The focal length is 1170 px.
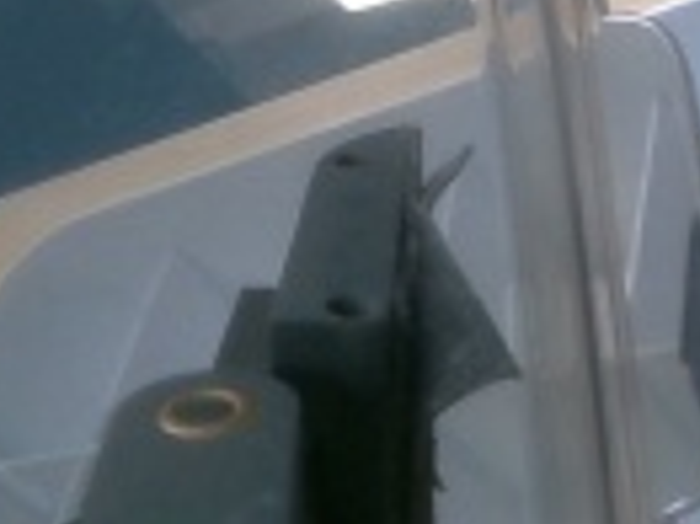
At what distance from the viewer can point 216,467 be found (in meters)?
0.068

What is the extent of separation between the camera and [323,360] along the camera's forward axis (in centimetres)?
7.7

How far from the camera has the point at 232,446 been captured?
7.0 centimetres

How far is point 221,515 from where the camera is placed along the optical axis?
65 millimetres

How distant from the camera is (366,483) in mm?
79
